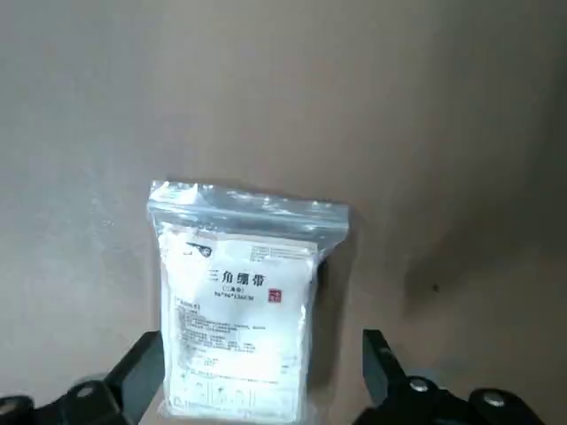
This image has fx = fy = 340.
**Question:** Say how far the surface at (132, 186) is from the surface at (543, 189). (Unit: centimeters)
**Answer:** about 19.3 cm

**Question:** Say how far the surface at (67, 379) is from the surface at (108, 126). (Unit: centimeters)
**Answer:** about 14.3 cm

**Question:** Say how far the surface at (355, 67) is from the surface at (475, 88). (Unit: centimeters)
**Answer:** about 5.3 cm

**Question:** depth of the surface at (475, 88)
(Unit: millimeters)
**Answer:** about 149 mm

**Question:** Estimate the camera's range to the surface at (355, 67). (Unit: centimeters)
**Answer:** about 15.0 cm

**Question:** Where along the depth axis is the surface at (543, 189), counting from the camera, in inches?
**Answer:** about 6.2 in

